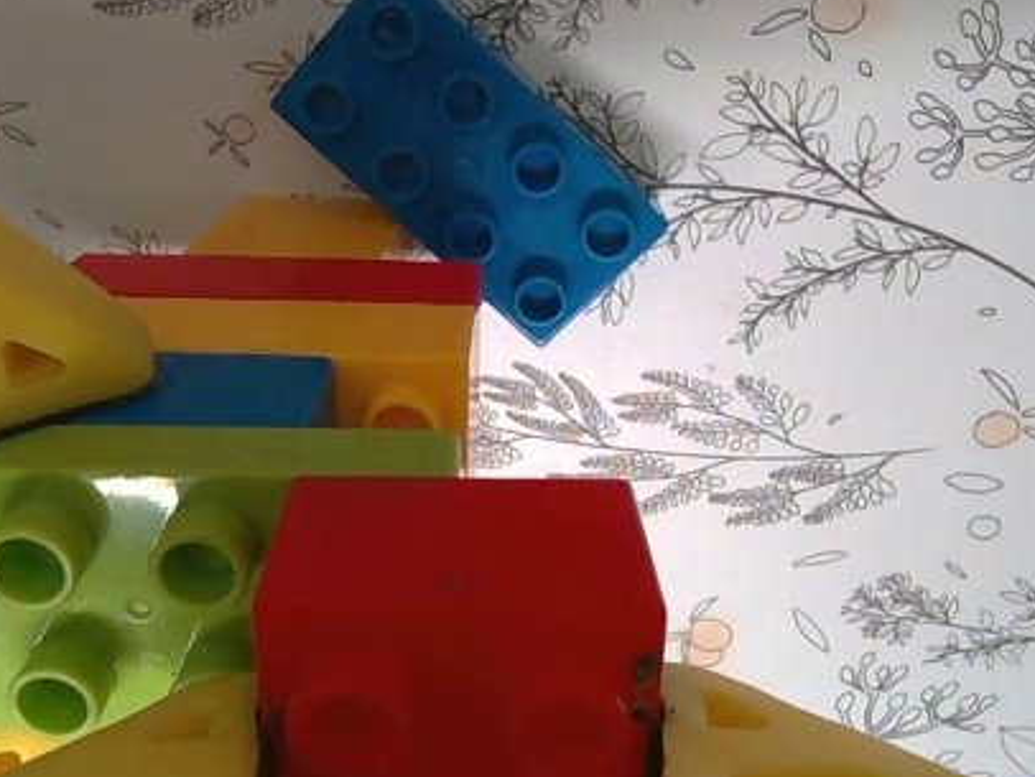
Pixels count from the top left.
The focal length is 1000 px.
[request] If the two objects were slid sideways until they lined up along the camera's line of sight, which would be blocked from view, the blue brick at (472, 146) or the red brick at (460, 615)?
[reply] the blue brick
[request] Rebuilding this photo as paper cutout layers, should the red brick at (460, 615) be placed behind the blue brick at (472, 146)?
[reply] no
